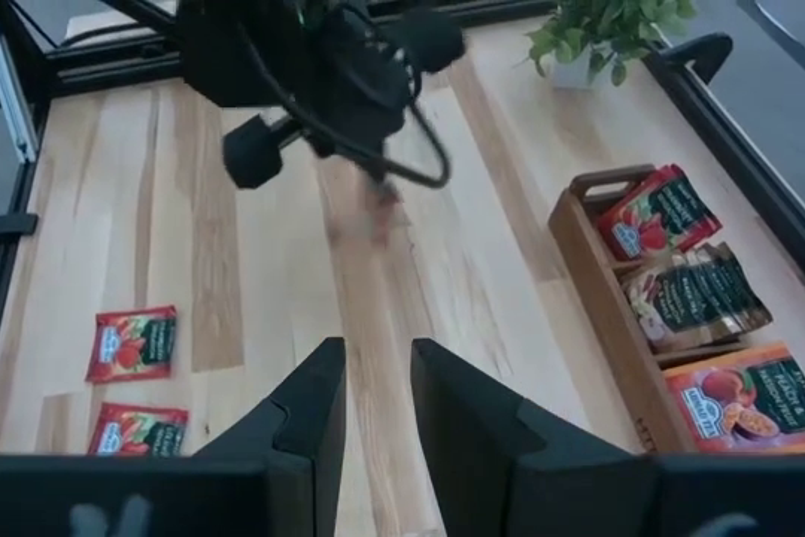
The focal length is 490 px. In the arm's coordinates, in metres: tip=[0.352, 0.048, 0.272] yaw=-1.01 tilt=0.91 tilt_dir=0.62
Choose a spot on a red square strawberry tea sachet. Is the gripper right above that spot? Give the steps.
Red square strawberry tea sachet: pixel (661, 221)
Spot straight below the gripper: (375, 501)
Gap right in the image ≈ 0.236 m
Gap up in the image ≈ 0.195 m
Image right, in the arm's axes = (cos(yaw), sin(yaw)) = (cos(-1.01), sin(-1.01)) = (0.532, -0.847)
Image up, in the arm's axes = (-sin(yaw), cos(yaw)) = (0.847, 0.532)
Move = gap right * image right + gap up * image up = 0.236 * (0.532, -0.847) + 0.195 * (0.847, 0.532) = (0.291, -0.096) m
Target = tip + move = (0.352, 0.048) + (0.291, -0.096) = (0.643, -0.048) m
Length of the move = sqrt(0.291^2 + (-0.096)^2) = 0.306 m
Lined up (within 0.02 m)? 0.306 >= 0.02, so no
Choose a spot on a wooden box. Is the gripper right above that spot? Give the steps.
Wooden box: pixel (594, 193)
Spot straight below the gripper: (375, 501)
Gap right in the image ≈ 0.215 m
Gap up in the image ≈ 0.259 m
Image right, in the arm's axes = (cos(yaw), sin(yaw)) = (cos(-1.01), sin(-1.01)) = (0.532, -0.847)
Image up, in the arm's axes = (-sin(yaw), cos(yaw)) = (0.847, 0.532)
Move = gap right * image right + gap up * image up = 0.215 * (0.532, -0.847) + 0.259 * (0.847, 0.532) = (0.334, -0.044) m
Target = tip + move = (0.352, 0.048) + (0.334, -0.044) = (0.686, 0.004) m
Length of the move = sqrt(0.334^2 + (-0.044)^2) = 0.337 m
Lined up (within 0.02 m)? 0.337 >= 0.02, so no
